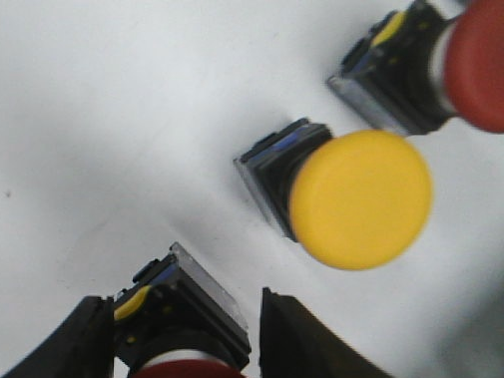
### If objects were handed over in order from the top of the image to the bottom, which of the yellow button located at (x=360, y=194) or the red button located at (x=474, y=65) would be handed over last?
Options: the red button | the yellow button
the yellow button

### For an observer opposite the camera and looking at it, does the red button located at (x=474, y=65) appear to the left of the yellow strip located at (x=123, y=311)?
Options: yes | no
yes

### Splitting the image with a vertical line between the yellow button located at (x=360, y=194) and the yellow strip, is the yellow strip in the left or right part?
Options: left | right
left

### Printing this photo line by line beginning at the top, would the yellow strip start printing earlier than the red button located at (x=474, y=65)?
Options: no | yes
no

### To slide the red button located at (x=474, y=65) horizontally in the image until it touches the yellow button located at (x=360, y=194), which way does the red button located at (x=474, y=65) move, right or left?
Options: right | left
left

